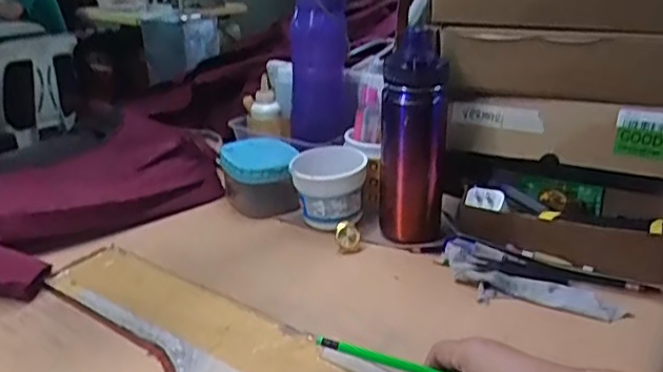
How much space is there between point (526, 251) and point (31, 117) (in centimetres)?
230.3

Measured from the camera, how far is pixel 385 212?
0.731 meters

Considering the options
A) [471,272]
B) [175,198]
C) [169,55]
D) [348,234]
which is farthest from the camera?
[169,55]

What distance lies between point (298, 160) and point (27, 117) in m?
2.077

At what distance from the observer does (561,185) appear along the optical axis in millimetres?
701

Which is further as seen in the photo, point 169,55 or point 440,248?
point 169,55

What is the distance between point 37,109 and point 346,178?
2.163 metres

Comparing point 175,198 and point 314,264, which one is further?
point 175,198

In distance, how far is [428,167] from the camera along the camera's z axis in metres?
0.705

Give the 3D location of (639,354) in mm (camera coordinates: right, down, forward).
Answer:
(283, 155, 575)

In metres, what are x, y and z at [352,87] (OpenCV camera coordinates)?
(0.029, -0.137, 0.872)

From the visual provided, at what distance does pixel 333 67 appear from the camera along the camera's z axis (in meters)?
0.828

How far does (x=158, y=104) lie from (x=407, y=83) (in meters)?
0.629

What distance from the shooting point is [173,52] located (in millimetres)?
1389

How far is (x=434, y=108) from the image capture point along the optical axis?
2.200 feet

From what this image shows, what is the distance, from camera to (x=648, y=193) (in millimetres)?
665

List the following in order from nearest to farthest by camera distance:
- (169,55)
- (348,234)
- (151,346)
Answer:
(151,346)
(348,234)
(169,55)

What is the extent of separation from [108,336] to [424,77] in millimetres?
397

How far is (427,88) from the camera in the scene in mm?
656

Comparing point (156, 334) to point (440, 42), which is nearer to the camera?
point (156, 334)

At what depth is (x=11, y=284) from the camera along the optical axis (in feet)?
1.990

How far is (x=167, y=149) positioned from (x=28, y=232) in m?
0.212

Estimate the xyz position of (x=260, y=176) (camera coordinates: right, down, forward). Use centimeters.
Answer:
(-8.5, -1.2, 74.6)
